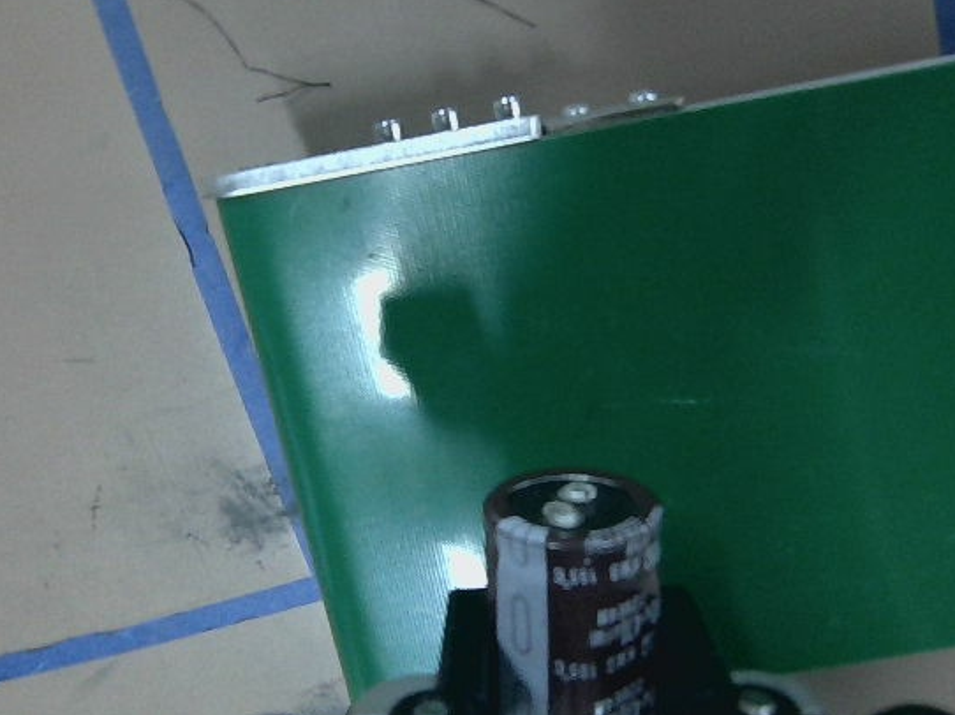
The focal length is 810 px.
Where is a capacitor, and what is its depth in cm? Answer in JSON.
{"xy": [571, 536], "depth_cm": 12.9}
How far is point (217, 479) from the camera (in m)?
0.286
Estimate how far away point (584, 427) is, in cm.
20.3
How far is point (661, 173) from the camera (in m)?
0.188
